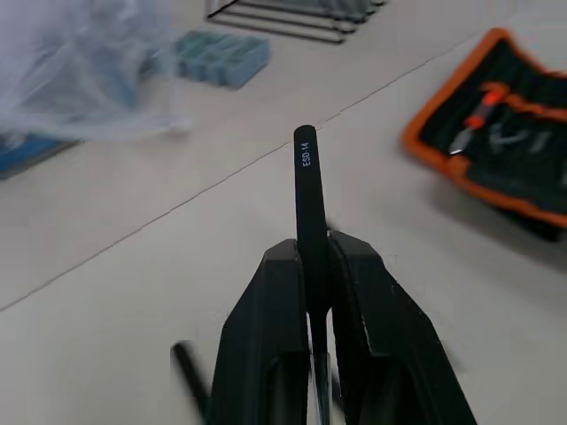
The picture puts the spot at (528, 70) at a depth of 273 millimetres.
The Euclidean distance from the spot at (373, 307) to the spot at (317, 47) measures 348 millimetres.
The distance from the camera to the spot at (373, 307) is 63 millimetres.
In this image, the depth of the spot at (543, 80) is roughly 268 millimetres.
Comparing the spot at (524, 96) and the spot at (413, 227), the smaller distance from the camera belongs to the spot at (413, 227).
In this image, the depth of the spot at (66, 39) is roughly 209 millimetres.
